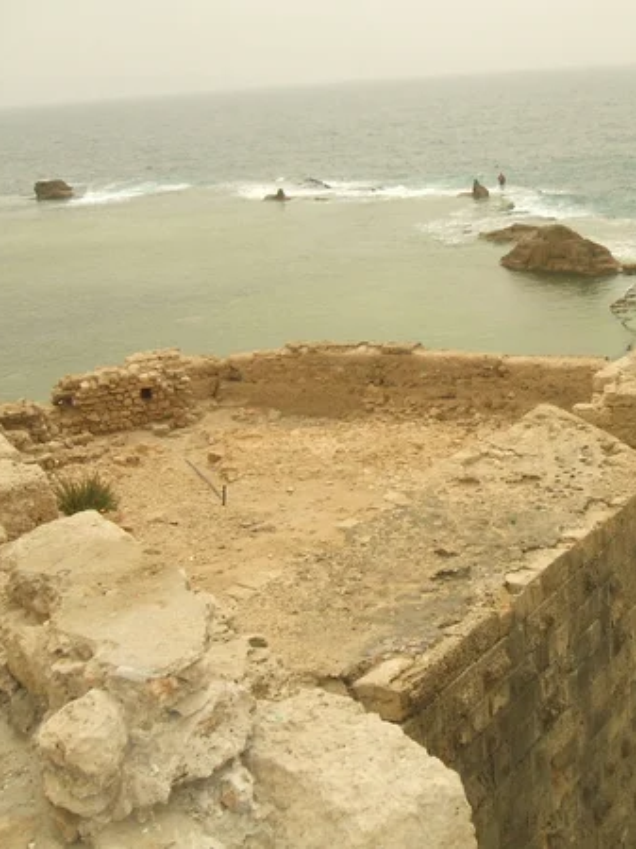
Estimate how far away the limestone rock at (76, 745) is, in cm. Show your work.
Edges: (90, 689), (90, 818)
Actual size ~ 33.5 cm
Size in the image = 818 - 689 = 129 px
Focal length ~ 1230 px
Distance = focal length * actual size / size in the image = 1230 * 33.5 / 129 = 319.4 cm
